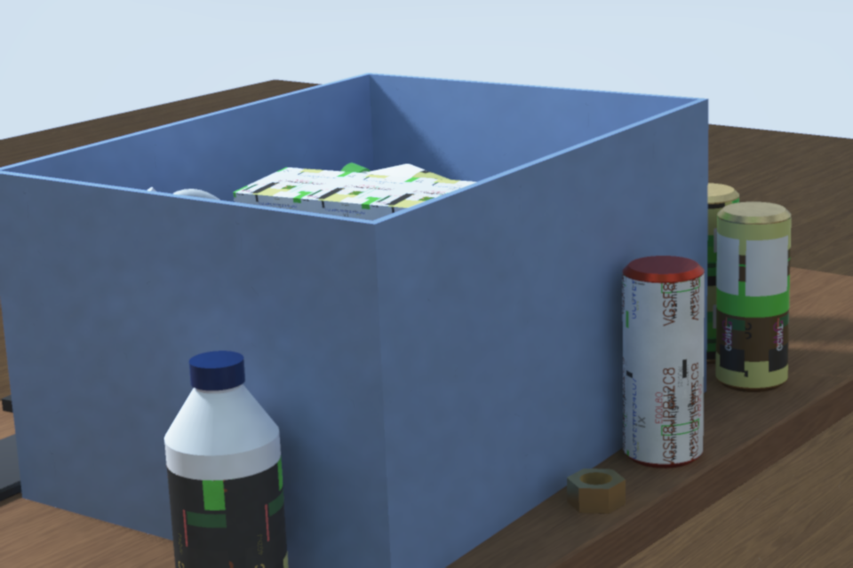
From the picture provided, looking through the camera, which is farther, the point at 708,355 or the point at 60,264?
the point at 708,355

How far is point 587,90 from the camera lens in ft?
4.196

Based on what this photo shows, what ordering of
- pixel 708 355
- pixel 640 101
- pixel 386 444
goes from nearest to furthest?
pixel 386 444 → pixel 640 101 → pixel 708 355

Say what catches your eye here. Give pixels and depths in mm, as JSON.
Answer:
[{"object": "bottle", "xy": [225, 472], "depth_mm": 935}]

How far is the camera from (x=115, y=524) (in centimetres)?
109.6

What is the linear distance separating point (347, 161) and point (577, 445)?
0.357m

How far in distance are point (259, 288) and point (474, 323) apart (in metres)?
0.129

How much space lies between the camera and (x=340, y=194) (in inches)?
45.37

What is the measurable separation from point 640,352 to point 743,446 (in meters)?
0.116

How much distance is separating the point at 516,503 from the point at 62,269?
315 millimetres

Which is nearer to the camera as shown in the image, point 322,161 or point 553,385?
point 553,385

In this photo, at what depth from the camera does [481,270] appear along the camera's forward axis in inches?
39.74

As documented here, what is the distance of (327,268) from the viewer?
0.943 metres

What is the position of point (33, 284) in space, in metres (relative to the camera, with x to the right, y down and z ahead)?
(-0.245, 0.000, 1.084)

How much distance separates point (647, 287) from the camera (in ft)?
3.661

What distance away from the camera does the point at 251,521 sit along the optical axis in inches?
37.32

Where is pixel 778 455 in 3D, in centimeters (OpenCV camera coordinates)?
(24.9, 12.2, 123.0)

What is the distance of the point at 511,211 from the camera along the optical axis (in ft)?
3.375
